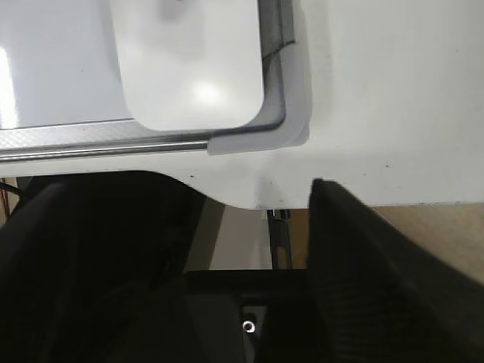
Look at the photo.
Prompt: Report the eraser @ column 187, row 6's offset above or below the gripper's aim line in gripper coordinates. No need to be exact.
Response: Up by 34 mm.

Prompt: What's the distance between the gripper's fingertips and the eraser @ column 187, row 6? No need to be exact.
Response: 96 mm.

